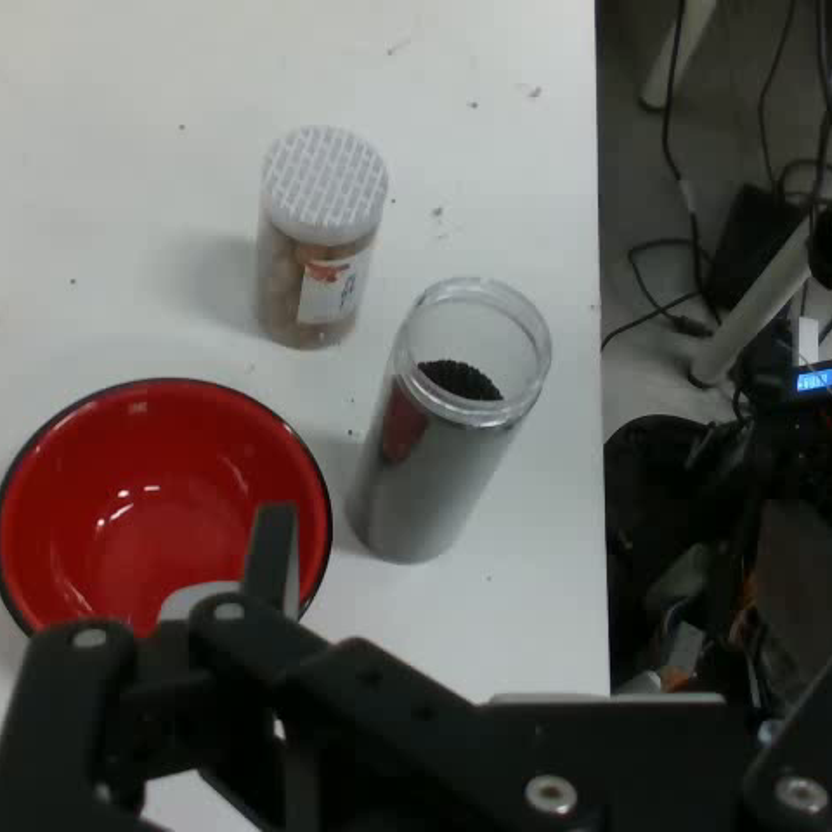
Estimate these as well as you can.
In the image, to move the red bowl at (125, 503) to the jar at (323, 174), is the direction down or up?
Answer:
Up
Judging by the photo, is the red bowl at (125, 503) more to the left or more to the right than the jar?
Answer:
Left
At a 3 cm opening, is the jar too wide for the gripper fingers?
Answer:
Yes
